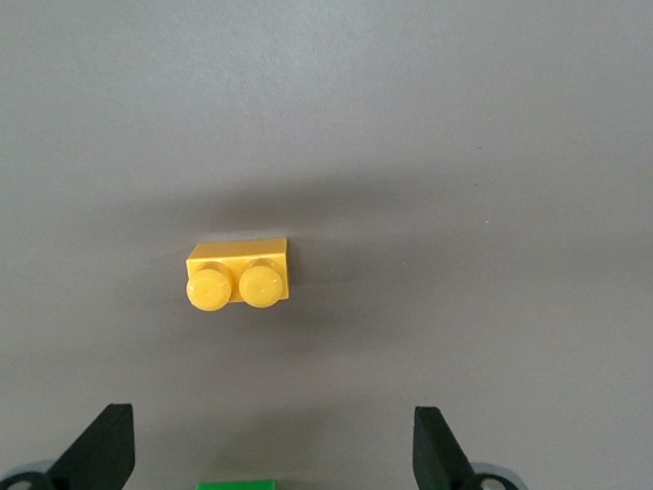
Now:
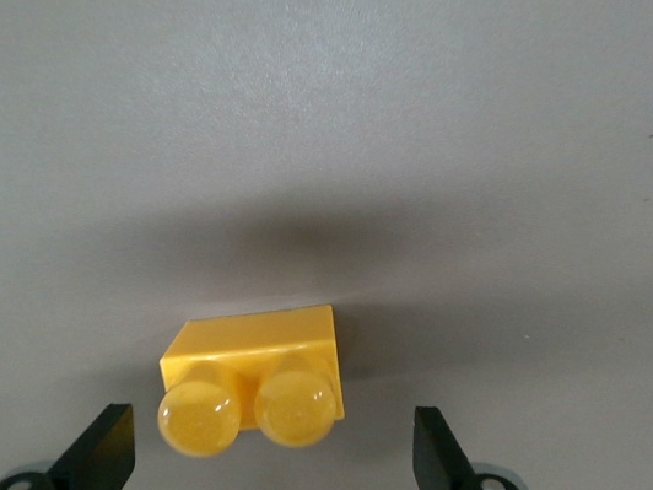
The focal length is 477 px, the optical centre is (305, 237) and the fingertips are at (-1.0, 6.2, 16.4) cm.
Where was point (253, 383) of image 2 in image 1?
[238, 276]
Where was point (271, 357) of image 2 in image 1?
[249, 261]
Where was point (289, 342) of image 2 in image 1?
[259, 254]
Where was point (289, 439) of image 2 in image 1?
[257, 303]
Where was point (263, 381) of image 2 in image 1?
[243, 272]
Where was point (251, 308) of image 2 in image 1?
[237, 237]
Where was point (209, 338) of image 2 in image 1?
[212, 251]
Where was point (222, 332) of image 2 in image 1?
[220, 249]
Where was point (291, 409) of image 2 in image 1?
[259, 287]
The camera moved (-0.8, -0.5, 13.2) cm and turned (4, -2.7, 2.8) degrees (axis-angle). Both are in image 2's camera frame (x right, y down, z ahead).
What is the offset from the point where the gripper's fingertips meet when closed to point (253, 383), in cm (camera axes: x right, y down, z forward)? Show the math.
Match in image 1: (238, 276)
Lens distortion: small
Corrected for the turn = (238, 276) rotated by (-4, 2.7, -2.8) degrees = (263, 312)
Shift in y = 312 - 383 = -71 px
Pixels from centre = 312 - 237 = 75 px
Depth = (focal length * move down - pixels from centre * move ahead) / shift = (477 * (-0.5) - 75 * 13.2) / (-71) = (-238.5 - 990) / (-71) = -1228.5 / (-71) = 17.3 cm
Right of the camera = (x - centre x) * depth / focal length = (253 - 305) * 17.3 / 477 = -1.9 cm
Down from the camera = (y - centre y) * depth / focal length = (383 - 237) * 17.3 / 477 = 5.3 cm
Offset = (right, down, depth) - fingertips = (-1.9, 5.3, 17.3) - (-1.0, 6.2, 16.4) = (-0.9, -0.9, 0.9) cm
Would the fingertips close on that exact spot? maybe
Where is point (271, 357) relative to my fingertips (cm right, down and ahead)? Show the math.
Match in image 1: (249, 261)
Lens distortion: small
Corrected for the turn = (249, 261) rotated by (-4, 2.7, -2.8) degrees = (273, 297)
Shift in y = 297 - 357 = -60 px
Pixels from centre = 297 - 237 = 60 px
Depth = (focal length * move down - pixels from centre * move ahead) / shift = (477 * (-0.5) - 60 * 13.2) / (-60) = (-238.5 - 792) / (-60) = -1030.5 / (-60) = 17.2 cm
Right of the camera = (x - centre x) * depth / focal length = (271 - 305) * 17.2 / 477 = -1.2 cm
Down from the camera = (y - centre y) * depth / focal length = (357 - 237) * 17.2 / 477 = 4.3 cm
Offset = (right, down, depth) - fingertips = (-1.2, 4.3, 17.2) - (-1.0, 6.2, 16.4) = (-0.2, -1.9, 0.8) cm
Would the fingertips close on that exact spot? maybe
